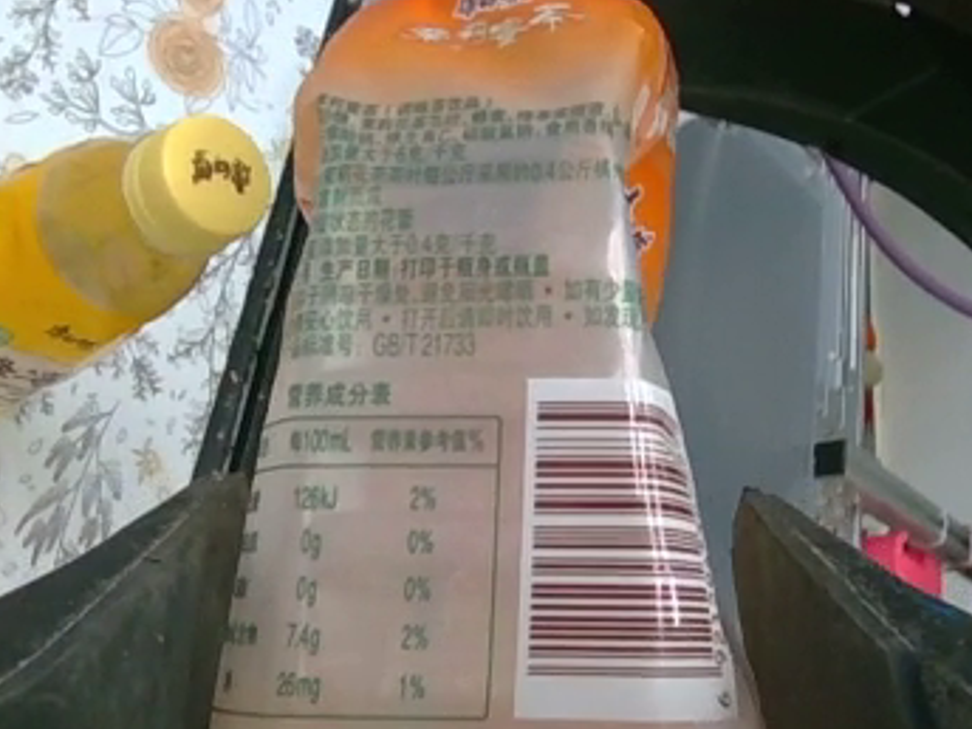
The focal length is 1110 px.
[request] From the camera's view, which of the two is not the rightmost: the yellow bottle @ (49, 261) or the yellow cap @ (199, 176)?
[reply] the yellow bottle
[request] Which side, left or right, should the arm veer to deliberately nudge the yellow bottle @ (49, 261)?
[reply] left
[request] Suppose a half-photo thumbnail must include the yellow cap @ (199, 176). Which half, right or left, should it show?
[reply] left
